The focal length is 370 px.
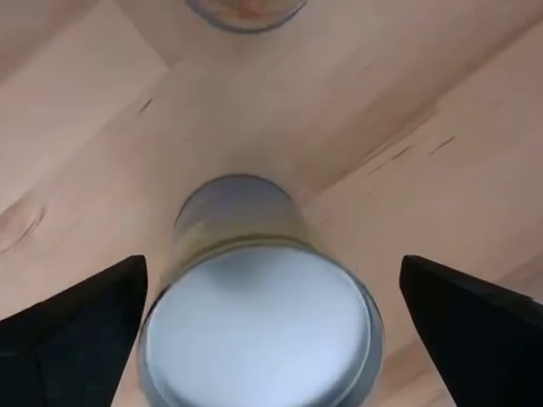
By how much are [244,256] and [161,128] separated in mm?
100

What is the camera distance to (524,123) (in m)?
0.20

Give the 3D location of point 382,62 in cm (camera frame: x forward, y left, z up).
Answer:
(17.8, -5.3, 6.7)

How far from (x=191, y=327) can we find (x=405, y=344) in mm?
172

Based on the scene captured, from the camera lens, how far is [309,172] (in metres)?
0.19

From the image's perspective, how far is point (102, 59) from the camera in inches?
6.15

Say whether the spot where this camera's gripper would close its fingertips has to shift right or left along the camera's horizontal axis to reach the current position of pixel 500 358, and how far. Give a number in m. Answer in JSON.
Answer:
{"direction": "right", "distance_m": 0.043}

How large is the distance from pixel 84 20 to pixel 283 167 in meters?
0.11

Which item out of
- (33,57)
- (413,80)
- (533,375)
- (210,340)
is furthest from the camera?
(413,80)

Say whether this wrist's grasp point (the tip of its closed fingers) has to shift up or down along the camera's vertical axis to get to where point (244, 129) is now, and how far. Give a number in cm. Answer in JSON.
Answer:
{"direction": "up", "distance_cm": 5.5}

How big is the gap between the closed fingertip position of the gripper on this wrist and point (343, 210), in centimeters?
9.4

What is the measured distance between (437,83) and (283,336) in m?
0.15

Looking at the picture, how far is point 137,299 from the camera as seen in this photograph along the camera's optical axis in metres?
0.09

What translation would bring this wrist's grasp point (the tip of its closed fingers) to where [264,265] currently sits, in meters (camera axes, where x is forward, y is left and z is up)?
(-0.014, 0.004, 0.004)

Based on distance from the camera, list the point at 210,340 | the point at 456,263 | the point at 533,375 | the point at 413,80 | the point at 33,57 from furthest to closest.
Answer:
1. the point at 456,263
2. the point at 413,80
3. the point at 33,57
4. the point at 210,340
5. the point at 533,375

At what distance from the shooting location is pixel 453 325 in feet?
0.28

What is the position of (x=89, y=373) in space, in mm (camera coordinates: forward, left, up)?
(71, 37, -35)

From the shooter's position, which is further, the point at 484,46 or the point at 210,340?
the point at 484,46

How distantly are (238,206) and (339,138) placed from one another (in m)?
0.07

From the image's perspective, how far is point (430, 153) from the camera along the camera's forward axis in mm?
194

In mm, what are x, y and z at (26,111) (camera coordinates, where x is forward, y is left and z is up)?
(156, 111, 42)

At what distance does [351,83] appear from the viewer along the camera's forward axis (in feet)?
0.58

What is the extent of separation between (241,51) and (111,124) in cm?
6.9

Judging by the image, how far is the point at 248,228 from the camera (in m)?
0.11

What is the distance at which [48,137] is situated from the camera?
0.16 m

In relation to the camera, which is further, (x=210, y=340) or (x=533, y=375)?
(x=210, y=340)

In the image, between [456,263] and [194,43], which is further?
[456,263]
